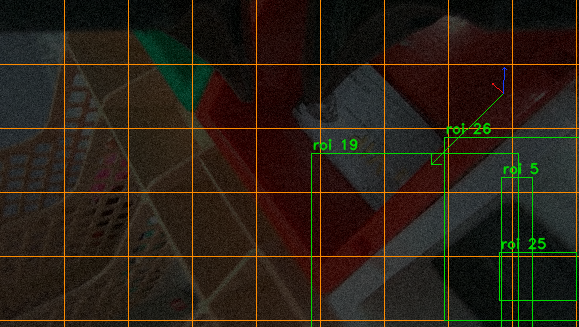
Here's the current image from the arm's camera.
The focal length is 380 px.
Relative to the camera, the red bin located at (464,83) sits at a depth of 19.2 centimeters.
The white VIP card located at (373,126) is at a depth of 21.5 centimeters.
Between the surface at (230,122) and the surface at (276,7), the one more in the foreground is the surface at (276,7).
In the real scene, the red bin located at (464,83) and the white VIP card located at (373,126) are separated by 5.0 centimeters, point to point.
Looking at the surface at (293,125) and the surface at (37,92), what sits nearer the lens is the surface at (293,125).
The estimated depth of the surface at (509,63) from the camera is 18.0 centimeters.
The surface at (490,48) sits 18.3 centimeters from the camera.
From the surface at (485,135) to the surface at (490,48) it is 8.6 centimeters.
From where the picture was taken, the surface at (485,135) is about 12.0 centimeters away.
